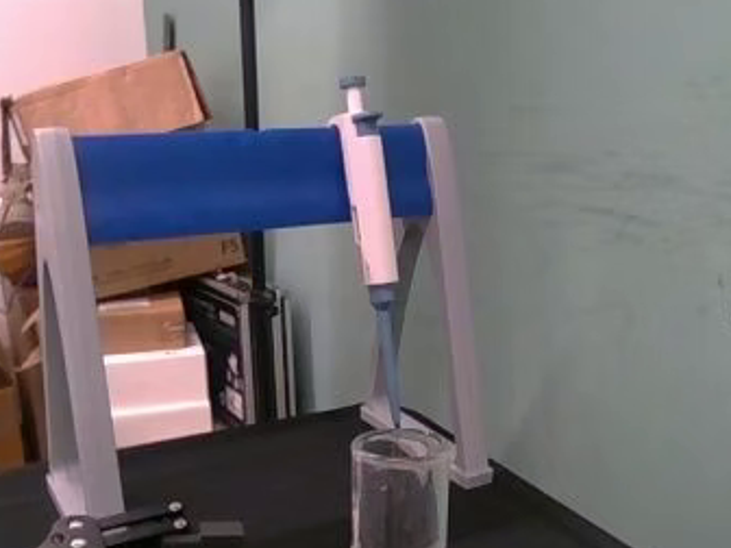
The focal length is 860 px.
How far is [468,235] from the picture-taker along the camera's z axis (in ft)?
3.875

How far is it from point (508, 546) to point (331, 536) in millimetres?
120

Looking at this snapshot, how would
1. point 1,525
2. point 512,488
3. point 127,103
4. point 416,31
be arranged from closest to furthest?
point 1,525 < point 512,488 < point 416,31 < point 127,103

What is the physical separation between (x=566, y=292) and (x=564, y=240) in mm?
62

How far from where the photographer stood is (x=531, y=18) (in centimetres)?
102.0

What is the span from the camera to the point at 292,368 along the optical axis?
1785mm

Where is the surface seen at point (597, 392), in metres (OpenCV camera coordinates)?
(0.268, 0.138, 0.992)

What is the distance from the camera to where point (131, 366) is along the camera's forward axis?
1.654 m

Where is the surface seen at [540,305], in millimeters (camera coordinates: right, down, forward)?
(215, 40, 1063)

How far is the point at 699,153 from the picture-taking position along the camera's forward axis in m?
0.830

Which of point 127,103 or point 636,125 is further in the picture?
point 127,103

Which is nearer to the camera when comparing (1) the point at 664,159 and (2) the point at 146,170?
(2) the point at 146,170

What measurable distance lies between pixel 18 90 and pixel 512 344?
1.865 m

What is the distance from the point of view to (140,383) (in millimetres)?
1662

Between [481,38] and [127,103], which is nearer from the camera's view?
[481,38]

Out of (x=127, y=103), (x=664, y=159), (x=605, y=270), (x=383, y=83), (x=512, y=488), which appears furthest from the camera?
(x=127, y=103)

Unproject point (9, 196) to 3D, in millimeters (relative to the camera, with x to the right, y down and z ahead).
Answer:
(-800, -173, 1917)

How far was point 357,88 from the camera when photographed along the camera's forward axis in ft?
1.979

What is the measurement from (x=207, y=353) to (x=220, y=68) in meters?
0.668

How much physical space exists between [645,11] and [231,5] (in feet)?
3.994

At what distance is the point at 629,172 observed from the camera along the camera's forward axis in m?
0.908

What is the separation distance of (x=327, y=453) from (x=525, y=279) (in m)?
0.461

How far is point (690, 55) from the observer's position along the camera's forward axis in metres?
0.827
